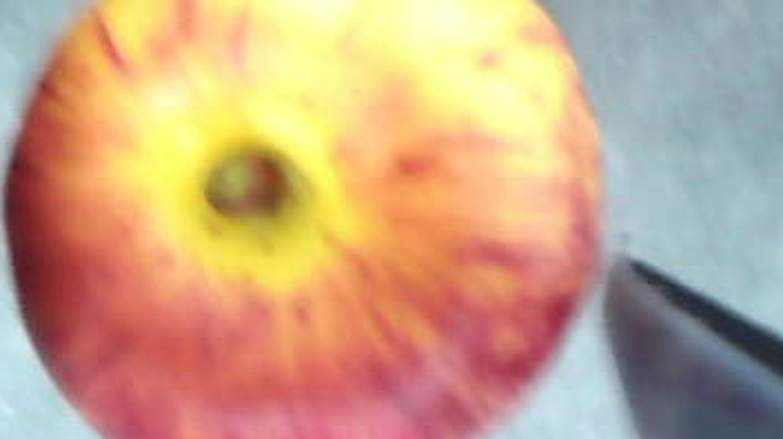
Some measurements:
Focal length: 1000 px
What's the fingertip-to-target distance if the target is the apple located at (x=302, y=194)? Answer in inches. The fingertips are 1.3 in from the apple located at (x=302, y=194).
